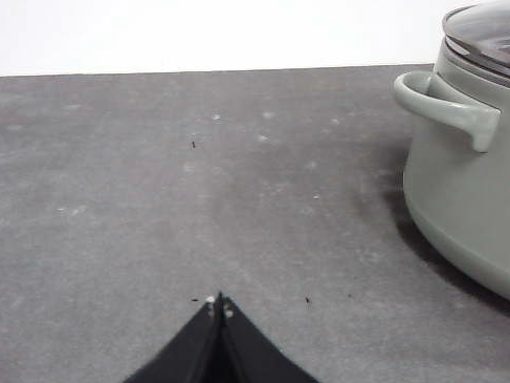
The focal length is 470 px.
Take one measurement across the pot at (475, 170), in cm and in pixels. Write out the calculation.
Real size: about 18.3 cm
Opposite edges: (470, 7), (470, 275)
Size in pixels = 275 - 7 = 268 px
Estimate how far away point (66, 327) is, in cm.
28.7
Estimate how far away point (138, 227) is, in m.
0.378
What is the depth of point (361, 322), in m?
0.289
